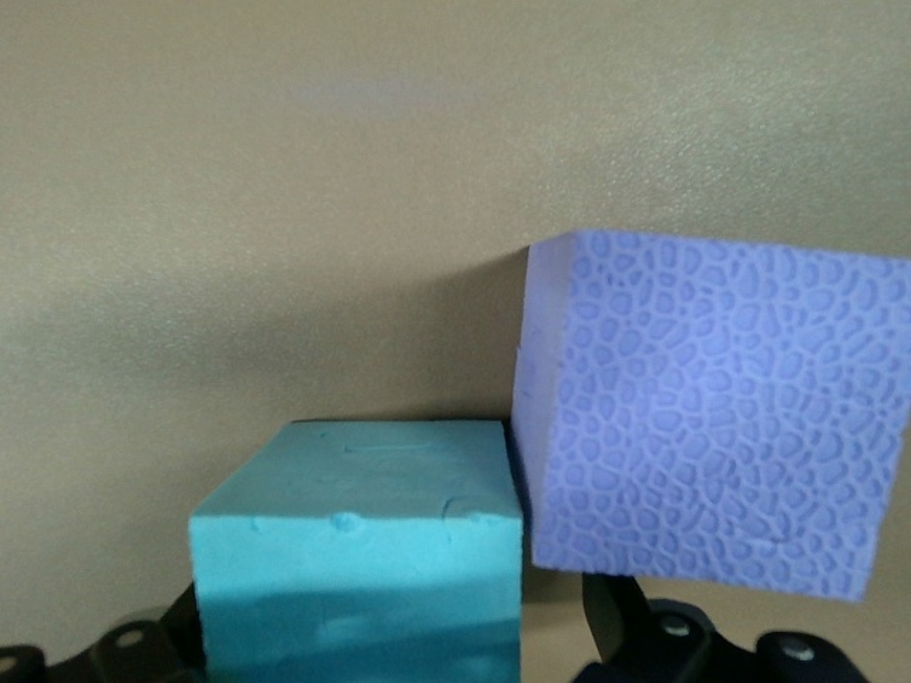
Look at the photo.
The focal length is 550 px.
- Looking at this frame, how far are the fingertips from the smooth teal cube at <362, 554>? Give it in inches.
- 2.8 in
